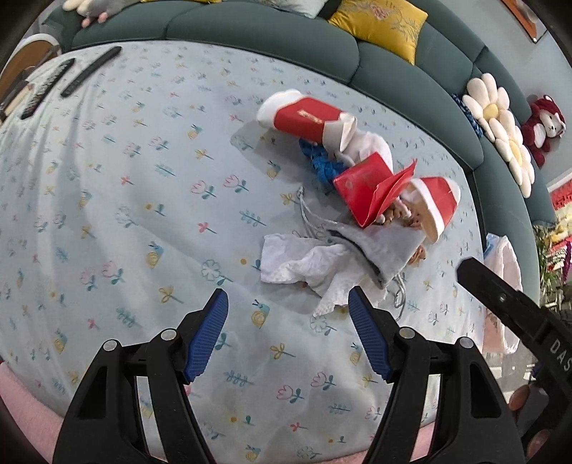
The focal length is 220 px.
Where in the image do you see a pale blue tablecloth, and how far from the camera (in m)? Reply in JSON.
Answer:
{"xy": [125, 199], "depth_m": 0.161}

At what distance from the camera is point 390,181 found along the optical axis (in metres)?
0.160

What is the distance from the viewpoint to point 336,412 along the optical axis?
0.148m

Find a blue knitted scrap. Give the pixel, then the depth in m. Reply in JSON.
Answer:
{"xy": [321, 165], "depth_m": 0.214}

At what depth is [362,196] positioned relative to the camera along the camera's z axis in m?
0.184

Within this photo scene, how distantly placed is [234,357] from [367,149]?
246mm

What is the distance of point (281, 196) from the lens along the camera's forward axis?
0.685ft

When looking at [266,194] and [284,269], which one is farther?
[266,194]

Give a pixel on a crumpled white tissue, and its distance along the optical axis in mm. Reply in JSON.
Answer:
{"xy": [304, 266], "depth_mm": 171}

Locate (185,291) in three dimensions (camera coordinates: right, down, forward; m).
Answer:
(-0.079, 0.046, 0.154)

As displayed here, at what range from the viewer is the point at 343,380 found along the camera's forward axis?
6.35 inches

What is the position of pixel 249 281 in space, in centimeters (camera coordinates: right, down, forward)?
(-3.0, 4.0, 17.2)

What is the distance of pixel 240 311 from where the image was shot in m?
0.161

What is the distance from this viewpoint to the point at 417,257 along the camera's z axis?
219mm

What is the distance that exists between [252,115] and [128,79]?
0.221 meters

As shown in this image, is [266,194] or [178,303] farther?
[266,194]

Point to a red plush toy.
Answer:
[545, 125]

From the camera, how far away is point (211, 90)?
0.768 ft

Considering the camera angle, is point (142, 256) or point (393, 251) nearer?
point (142, 256)

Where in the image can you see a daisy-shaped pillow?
(501, 125)

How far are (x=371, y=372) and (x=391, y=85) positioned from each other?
0.802 m

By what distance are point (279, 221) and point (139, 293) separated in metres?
0.137
